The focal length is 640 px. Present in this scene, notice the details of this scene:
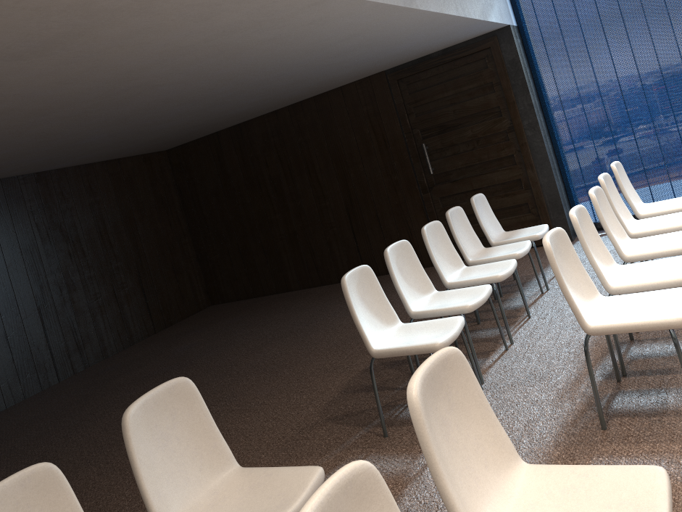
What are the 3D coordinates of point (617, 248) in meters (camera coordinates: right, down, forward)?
(1.73, -0.05, 4.00)

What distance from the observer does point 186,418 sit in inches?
103

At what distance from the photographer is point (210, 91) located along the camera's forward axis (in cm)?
547

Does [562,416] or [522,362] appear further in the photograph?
[522,362]

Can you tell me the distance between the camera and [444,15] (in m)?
5.03

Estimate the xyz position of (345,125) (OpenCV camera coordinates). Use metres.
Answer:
(0.05, -1.65, 7.92)

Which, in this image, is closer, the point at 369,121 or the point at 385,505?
the point at 385,505

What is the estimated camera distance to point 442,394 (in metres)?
1.95

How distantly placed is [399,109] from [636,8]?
2.78 metres

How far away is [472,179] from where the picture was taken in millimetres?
7328

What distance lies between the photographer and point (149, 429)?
247 centimetres

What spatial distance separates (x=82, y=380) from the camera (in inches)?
292

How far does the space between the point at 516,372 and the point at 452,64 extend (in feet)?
13.8

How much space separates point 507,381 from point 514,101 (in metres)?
3.87

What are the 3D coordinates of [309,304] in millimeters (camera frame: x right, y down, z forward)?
(-376, 567, 7834)

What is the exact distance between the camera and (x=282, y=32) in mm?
4037

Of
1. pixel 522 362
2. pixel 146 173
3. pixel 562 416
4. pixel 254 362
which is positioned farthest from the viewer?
pixel 146 173

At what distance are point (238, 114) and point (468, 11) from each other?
3.36 meters

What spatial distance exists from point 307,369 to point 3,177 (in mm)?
4521

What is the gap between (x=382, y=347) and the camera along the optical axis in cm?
367

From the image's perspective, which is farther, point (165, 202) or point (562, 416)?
point (165, 202)

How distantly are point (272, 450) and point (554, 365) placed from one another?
1.76 m

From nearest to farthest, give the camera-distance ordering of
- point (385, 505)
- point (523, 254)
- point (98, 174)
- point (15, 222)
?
point (385, 505) < point (523, 254) < point (15, 222) < point (98, 174)
